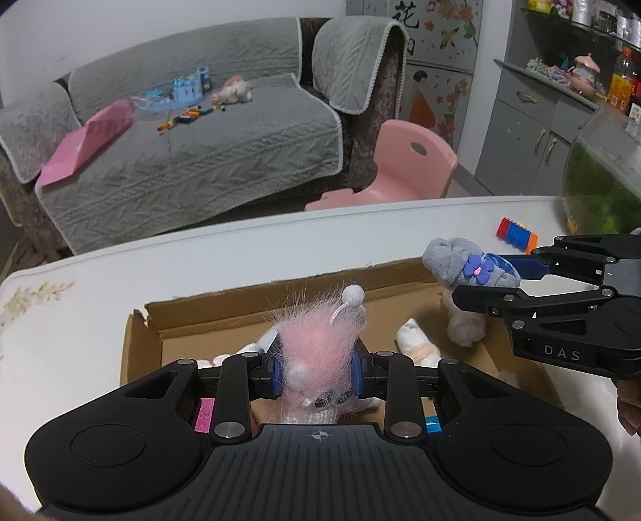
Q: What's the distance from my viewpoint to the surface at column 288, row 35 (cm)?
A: 102.8
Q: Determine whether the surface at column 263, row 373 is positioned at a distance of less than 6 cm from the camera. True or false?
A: False.
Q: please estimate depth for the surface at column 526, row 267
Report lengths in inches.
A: 6.8
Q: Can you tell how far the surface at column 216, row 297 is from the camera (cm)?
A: 24.2
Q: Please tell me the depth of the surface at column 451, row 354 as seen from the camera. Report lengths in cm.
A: 24.5
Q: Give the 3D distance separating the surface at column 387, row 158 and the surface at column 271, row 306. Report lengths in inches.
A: 25.1
